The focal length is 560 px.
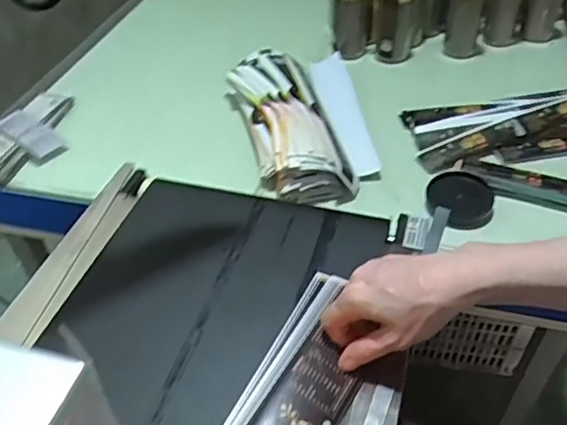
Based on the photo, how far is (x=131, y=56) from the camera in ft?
4.977

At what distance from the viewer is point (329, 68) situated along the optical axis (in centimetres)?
100.2

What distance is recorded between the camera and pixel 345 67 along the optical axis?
102.3 centimetres

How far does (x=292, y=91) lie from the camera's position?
0.869 metres

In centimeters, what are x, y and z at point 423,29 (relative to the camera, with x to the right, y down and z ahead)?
(27.4, -35.9, 109.4)

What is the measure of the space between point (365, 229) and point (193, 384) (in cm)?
26.2

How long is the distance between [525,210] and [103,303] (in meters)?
0.563

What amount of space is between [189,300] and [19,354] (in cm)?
35.1

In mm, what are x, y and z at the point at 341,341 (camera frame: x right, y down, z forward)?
(53, 116, 503)

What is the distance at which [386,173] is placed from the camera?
826 millimetres

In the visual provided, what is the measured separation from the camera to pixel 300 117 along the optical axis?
838mm

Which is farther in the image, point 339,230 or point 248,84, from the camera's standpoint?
point 248,84

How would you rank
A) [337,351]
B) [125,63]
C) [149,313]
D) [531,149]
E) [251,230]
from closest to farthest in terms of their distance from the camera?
[337,351] → [149,313] → [251,230] → [531,149] → [125,63]

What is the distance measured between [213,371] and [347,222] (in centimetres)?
23.6

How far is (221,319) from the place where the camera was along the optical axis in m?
0.551

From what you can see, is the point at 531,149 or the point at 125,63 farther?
the point at 125,63

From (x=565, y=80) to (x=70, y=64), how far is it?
124.1 cm

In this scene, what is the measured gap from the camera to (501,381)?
122.8cm

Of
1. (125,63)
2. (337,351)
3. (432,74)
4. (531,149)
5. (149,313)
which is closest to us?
(337,351)

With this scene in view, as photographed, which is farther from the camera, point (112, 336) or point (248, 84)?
point (248, 84)

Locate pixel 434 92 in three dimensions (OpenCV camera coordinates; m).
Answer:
(0.315, -0.251, 1.162)

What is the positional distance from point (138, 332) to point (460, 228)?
437 millimetres

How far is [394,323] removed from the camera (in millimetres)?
456
